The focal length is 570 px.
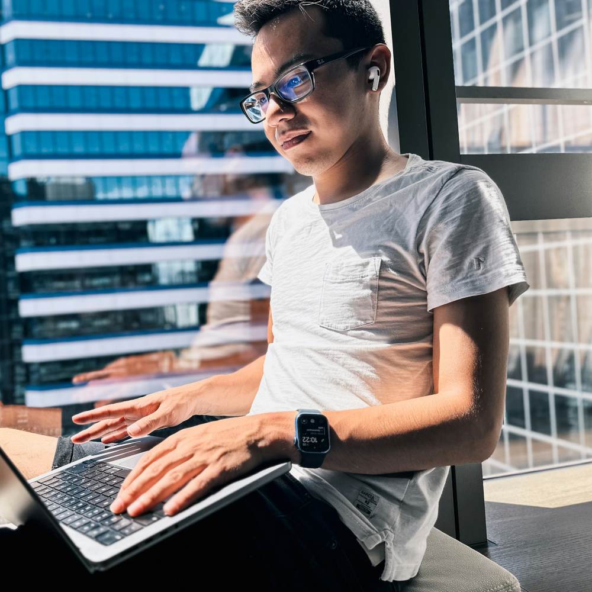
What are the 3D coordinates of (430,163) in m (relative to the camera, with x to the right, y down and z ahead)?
(0.24, -0.24, 1.04)

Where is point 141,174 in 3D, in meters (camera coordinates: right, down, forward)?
(-0.69, -0.54, 2.56)

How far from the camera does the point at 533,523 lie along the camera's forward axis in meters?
1.57

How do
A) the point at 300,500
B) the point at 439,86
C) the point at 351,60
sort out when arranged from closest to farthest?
the point at 300,500
the point at 351,60
the point at 439,86

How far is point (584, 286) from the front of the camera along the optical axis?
396cm

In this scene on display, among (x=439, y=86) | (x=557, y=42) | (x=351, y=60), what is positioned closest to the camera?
(x=351, y=60)

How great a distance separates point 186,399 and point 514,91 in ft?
4.37

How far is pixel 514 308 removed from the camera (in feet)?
13.9

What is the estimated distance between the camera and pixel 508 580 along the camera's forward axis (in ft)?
3.05

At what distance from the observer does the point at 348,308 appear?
3.17ft

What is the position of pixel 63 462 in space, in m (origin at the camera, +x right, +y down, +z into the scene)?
(-0.42, 0.30, 1.03)

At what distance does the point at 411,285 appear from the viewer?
95 centimetres

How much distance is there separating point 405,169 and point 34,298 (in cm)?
182

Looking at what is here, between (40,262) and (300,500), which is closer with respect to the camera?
(300,500)

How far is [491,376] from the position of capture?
0.83 m

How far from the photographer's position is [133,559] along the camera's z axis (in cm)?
67

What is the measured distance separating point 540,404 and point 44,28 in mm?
4201

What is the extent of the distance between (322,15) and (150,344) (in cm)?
174

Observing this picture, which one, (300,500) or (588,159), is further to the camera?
(588,159)

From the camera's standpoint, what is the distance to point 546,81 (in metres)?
3.45

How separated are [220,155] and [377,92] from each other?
150 cm

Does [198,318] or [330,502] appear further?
[198,318]

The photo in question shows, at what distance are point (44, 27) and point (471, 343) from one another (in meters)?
2.34
